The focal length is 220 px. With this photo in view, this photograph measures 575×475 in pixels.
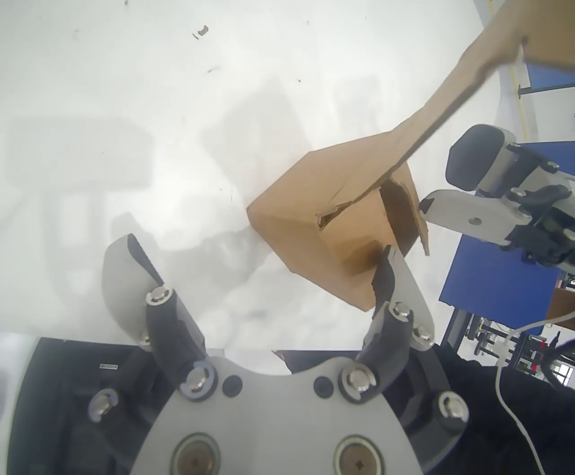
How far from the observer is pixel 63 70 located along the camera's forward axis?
98 mm

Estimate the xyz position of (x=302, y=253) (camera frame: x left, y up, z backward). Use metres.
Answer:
(-0.015, -0.010, -0.137)

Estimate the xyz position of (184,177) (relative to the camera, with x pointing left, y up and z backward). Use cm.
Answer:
(6.2, 4.0, -14.0)

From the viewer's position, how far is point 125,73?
0.113m

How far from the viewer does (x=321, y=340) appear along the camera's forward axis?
24.8 centimetres

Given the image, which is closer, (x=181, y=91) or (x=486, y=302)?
(x=181, y=91)

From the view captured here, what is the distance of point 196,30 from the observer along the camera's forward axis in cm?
12.7

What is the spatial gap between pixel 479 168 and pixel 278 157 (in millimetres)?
177

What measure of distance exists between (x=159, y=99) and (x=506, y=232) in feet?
0.702

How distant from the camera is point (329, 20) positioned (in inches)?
6.86

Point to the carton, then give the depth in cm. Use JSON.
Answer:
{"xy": [314, 229], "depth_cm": 10.1}

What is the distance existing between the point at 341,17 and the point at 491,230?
0.699 feet

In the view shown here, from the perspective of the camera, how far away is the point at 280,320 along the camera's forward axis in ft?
0.685

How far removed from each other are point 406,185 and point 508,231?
0.060 meters

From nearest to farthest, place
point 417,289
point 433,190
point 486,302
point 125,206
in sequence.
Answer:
point 417,289 < point 125,206 < point 433,190 < point 486,302

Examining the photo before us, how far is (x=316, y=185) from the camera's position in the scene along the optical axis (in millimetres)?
123

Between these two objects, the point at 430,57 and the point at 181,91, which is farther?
the point at 430,57

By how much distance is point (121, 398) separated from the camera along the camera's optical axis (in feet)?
0.211
